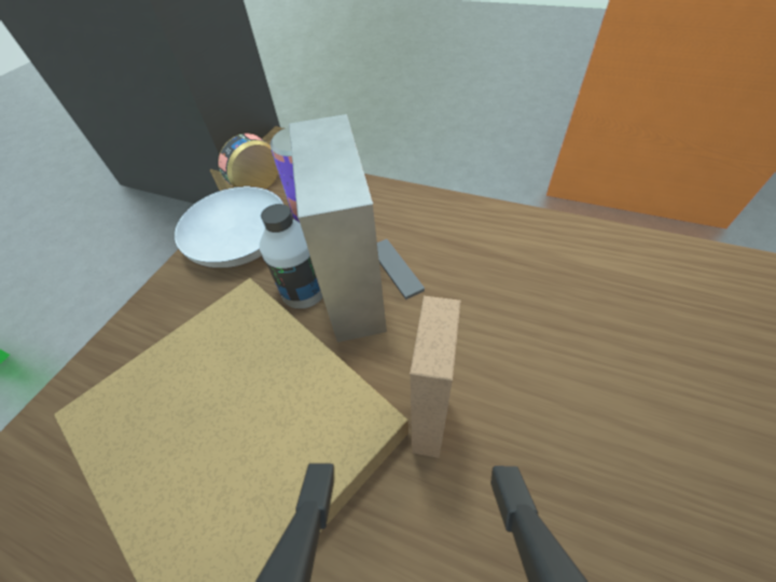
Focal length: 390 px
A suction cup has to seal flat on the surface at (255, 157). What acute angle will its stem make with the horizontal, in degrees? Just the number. 0
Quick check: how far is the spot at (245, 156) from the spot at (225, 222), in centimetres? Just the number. 10.0
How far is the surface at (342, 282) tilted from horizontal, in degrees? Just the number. 90
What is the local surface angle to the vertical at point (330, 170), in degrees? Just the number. 90
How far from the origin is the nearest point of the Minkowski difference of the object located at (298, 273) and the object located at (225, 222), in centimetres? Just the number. 3.7
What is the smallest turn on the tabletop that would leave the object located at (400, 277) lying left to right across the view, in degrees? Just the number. 62
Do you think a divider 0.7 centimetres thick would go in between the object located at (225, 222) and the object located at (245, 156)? Yes
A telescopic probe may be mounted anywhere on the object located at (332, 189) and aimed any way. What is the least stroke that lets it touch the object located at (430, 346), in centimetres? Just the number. 8.3
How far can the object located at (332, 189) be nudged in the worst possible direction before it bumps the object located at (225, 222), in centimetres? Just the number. 5.4
